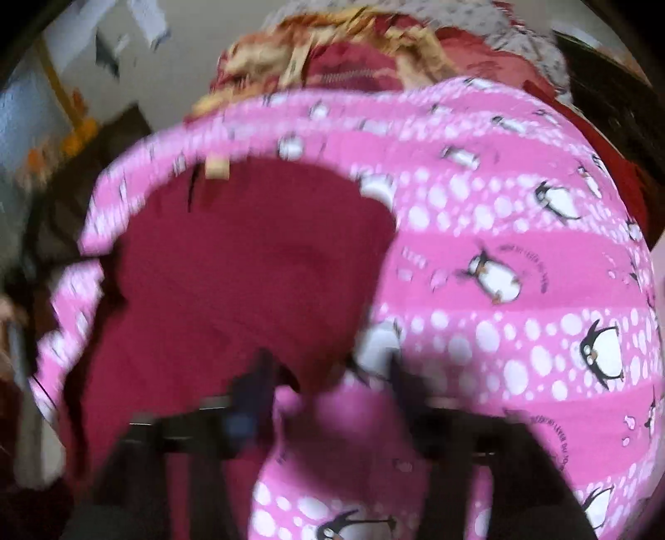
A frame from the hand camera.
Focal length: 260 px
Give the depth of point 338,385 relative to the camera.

About 16 cm

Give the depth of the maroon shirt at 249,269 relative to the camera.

About 20 cm

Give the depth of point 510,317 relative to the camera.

About 15 cm

